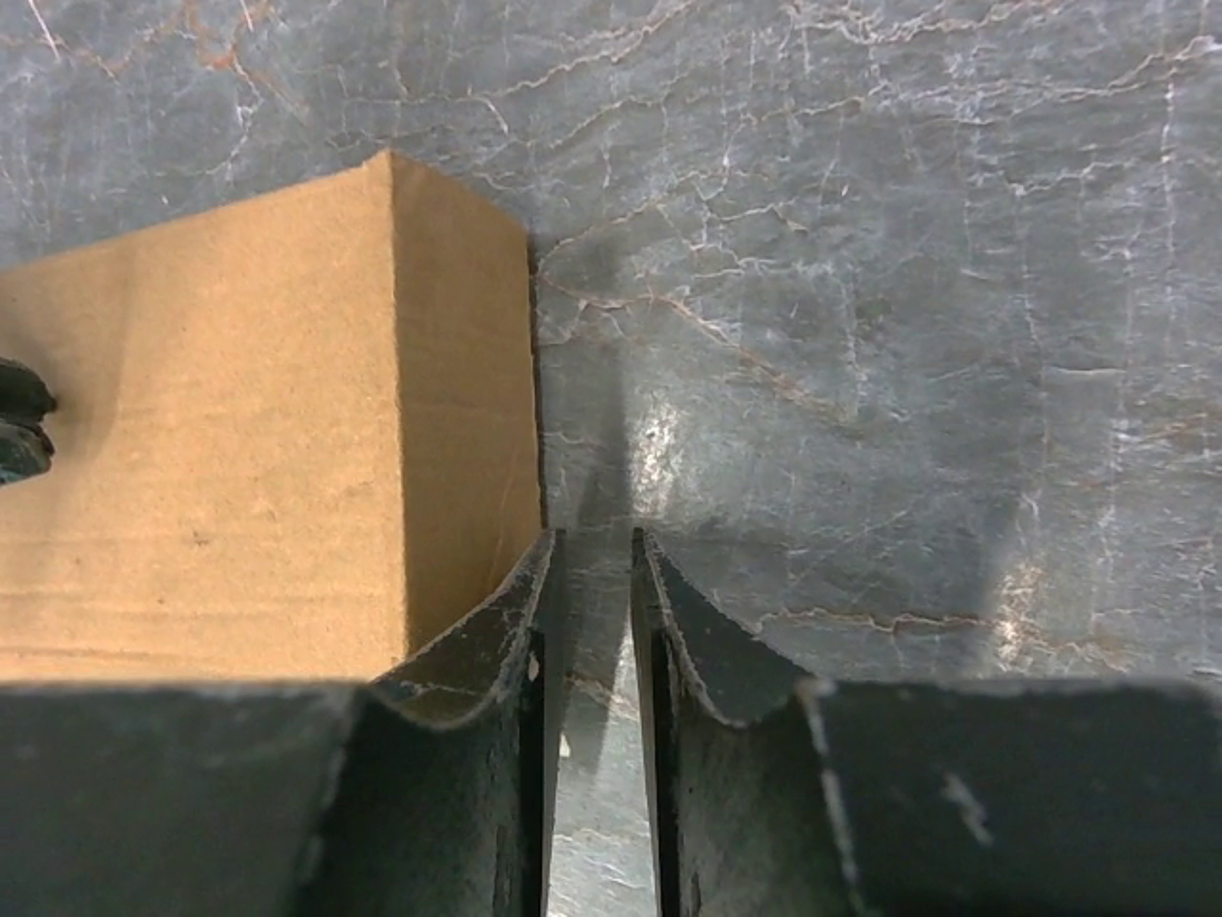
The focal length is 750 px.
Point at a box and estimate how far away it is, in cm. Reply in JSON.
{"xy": [291, 486], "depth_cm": 13.7}
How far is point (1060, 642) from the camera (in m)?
0.133
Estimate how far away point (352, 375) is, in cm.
13.1
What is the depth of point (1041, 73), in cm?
13.5
